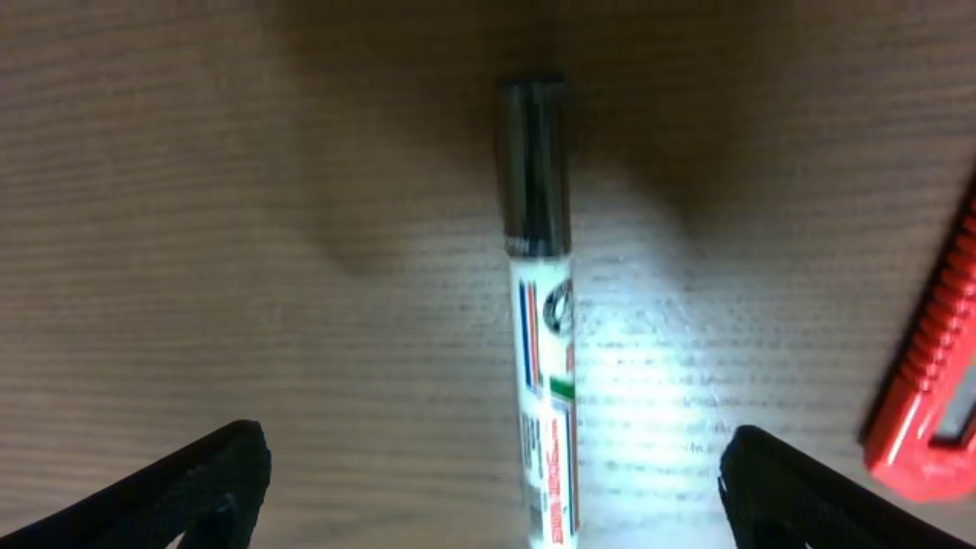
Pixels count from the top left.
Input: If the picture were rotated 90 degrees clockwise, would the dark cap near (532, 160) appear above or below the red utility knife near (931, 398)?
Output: Above.
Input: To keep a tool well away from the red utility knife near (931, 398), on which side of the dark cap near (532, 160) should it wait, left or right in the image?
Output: Left.
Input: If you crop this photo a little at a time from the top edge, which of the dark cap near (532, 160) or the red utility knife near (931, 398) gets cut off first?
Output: The dark cap.
